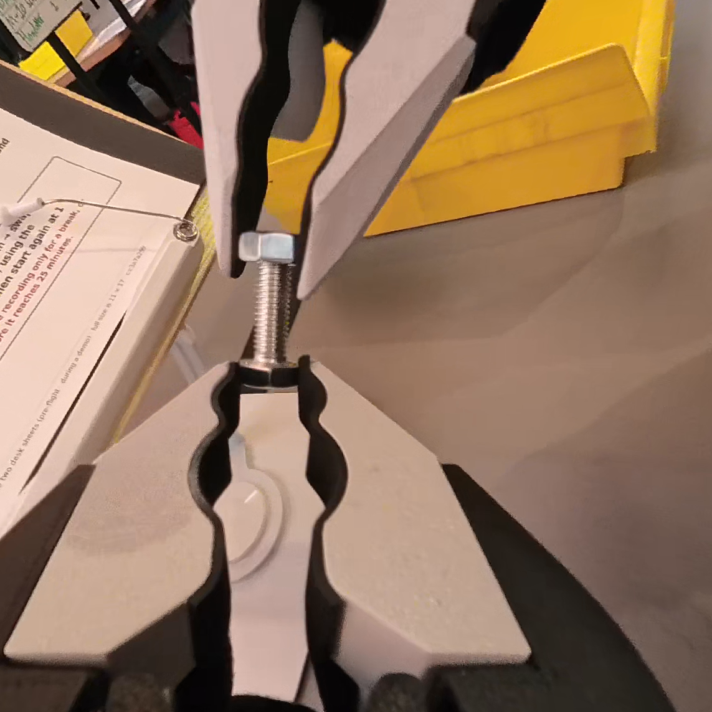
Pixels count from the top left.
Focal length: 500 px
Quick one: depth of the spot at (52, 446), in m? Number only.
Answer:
0.192
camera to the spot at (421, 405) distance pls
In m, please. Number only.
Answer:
0.346
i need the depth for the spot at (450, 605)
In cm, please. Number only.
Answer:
6.8
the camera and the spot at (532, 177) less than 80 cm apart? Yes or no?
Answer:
yes
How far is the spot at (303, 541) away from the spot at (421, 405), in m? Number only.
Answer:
0.119
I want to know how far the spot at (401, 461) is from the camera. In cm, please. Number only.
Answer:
9.6
